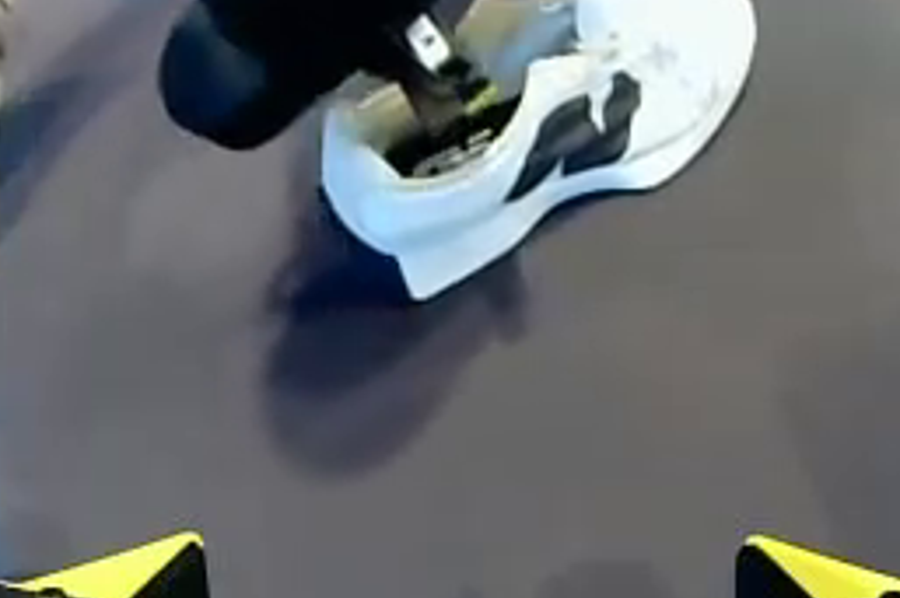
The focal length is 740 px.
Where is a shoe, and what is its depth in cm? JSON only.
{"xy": [618, 78], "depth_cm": 38.7}
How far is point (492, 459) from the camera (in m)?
0.387
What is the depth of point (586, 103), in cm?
38.1
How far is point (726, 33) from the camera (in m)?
0.411
